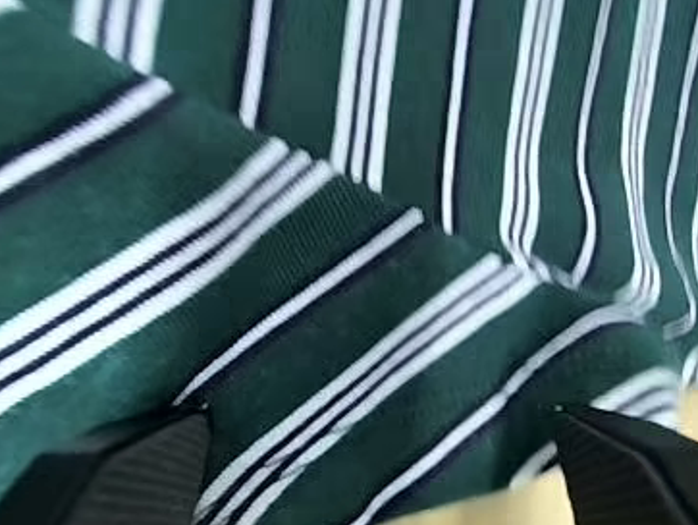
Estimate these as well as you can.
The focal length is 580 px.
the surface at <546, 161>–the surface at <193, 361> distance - 88 millimetres.
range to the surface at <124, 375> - 90 millimetres.
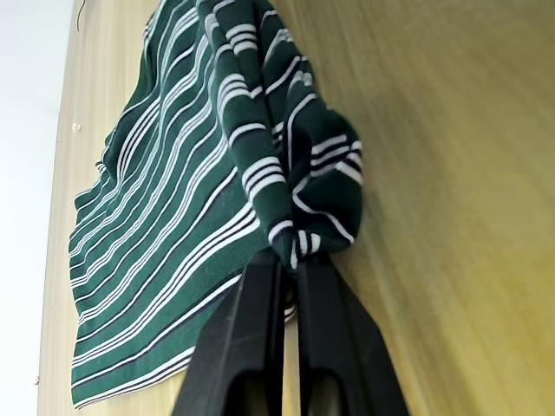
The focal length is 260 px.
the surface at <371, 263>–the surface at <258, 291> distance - 41 millimetres.
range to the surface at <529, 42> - 66 millimetres.
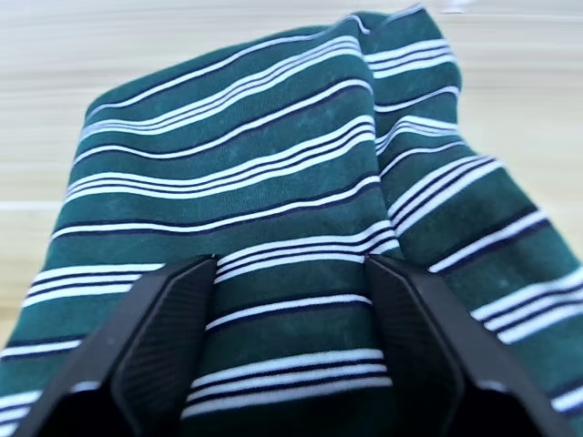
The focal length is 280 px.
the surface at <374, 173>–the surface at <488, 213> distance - 38 millimetres.
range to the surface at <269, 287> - 90 millimetres.
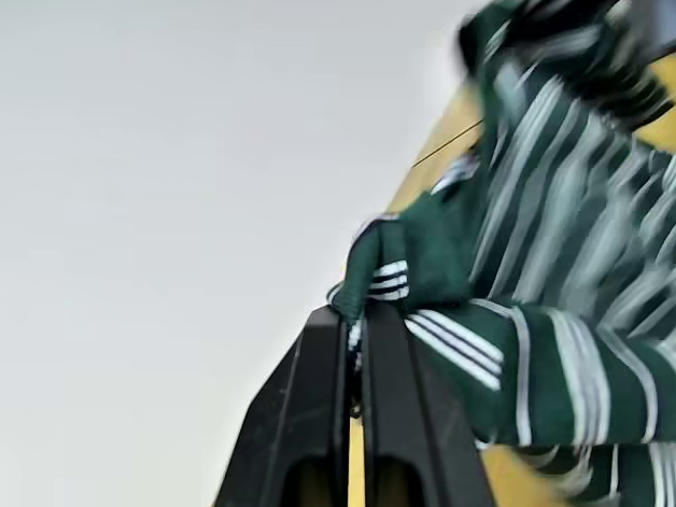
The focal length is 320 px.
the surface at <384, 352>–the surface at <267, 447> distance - 28 millimetres.
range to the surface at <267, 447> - 55 millimetres.
